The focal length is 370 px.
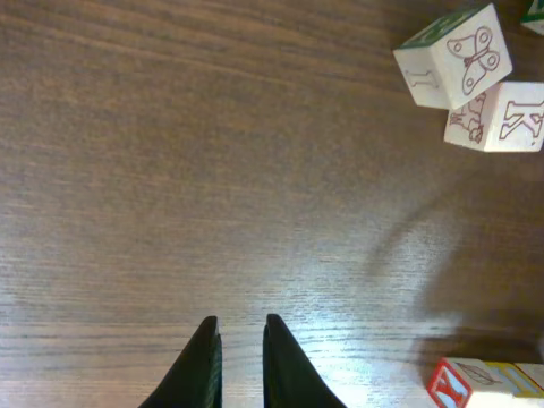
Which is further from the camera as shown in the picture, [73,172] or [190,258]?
[190,258]

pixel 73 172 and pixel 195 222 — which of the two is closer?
pixel 73 172

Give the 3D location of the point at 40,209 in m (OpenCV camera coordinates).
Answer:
(-0.109, 0.002, 0.165)

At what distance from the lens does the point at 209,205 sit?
183mm

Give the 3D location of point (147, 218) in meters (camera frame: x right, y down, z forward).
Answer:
(-0.062, 0.007, 0.178)

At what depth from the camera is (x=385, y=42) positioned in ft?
0.581

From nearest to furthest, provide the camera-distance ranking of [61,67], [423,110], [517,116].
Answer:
[61,67] → [517,116] → [423,110]

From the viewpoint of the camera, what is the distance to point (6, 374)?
7.39 inches

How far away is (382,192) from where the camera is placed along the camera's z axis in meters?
0.203

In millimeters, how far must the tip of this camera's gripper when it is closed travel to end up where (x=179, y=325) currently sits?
121

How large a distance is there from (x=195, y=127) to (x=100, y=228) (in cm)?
6.8

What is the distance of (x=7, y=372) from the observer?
0.615 feet

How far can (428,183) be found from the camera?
0.208m

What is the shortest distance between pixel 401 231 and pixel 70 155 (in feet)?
0.582

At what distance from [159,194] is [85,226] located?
3.9cm

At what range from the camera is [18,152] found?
0.509ft

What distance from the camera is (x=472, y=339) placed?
256mm

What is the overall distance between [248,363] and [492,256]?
16.3cm

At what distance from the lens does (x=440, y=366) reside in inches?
10.05

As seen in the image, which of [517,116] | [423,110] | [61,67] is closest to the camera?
[61,67]

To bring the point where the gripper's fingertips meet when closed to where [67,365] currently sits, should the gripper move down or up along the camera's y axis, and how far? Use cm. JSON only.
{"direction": "down", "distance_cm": 5.6}

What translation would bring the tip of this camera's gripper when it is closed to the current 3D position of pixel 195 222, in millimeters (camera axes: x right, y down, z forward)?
(-31, -24, 90)

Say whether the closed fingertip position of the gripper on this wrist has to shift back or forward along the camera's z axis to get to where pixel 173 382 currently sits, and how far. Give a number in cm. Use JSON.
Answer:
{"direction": "back", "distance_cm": 3.4}

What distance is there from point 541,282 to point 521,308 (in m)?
0.021

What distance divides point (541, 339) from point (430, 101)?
0.681 ft

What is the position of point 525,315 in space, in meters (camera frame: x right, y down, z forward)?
(0.171, 0.076, 0.260)

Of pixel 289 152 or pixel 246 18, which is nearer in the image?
pixel 246 18
